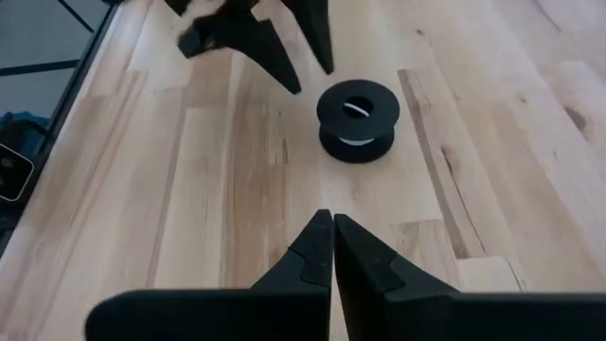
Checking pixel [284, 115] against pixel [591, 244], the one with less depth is pixel [591, 244].
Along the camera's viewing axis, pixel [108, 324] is 3.5 cm out.
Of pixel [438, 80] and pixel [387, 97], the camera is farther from pixel [438, 80].
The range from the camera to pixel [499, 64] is 30.6 cm.
